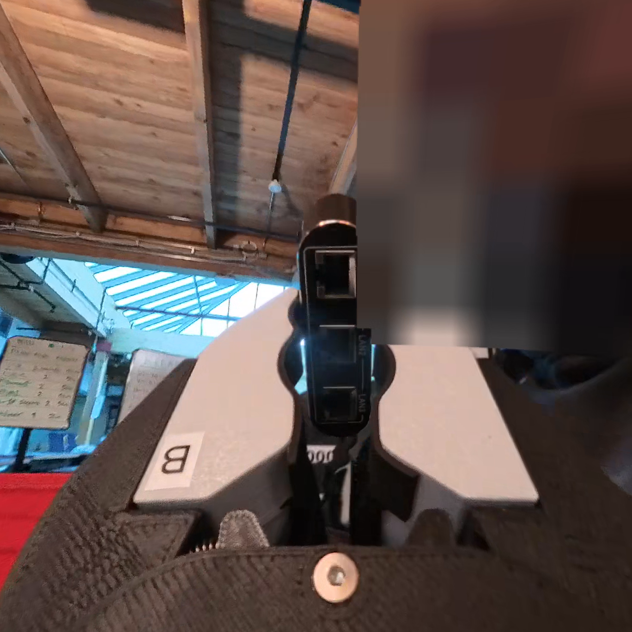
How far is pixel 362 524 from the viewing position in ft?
0.608

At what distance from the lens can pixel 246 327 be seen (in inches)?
4.22

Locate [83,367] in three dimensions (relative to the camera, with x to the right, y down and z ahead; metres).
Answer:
(-0.878, 0.200, 1.484)

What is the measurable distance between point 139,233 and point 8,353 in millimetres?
3525

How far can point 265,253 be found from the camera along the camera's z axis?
15.556 ft

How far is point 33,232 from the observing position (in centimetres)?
429.6

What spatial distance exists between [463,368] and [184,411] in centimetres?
6.4

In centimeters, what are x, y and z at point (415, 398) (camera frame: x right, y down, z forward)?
(2.2, 1.8, 8.0)

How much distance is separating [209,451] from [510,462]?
2.21 inches

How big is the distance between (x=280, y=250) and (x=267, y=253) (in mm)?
161

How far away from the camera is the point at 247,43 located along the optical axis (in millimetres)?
2566

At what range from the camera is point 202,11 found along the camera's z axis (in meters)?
2.239

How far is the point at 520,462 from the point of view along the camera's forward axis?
2.58 inches

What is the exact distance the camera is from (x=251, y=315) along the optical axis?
0.112 metres

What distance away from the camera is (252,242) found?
15.598 feet

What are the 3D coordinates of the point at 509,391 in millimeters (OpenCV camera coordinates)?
(44, 17, 81)

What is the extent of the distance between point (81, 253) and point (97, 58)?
2227mm
